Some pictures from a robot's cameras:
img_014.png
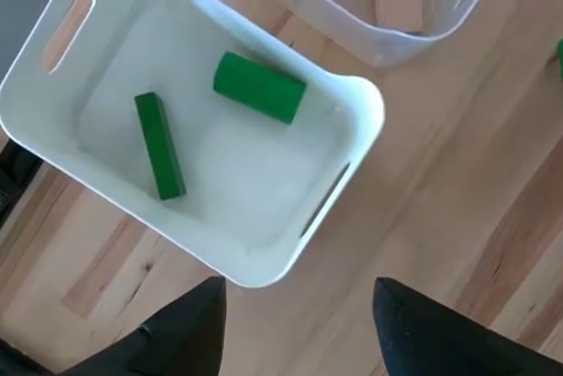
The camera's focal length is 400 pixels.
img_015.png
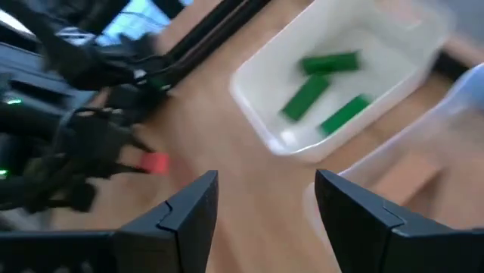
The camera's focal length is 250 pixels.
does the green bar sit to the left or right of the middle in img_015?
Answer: right
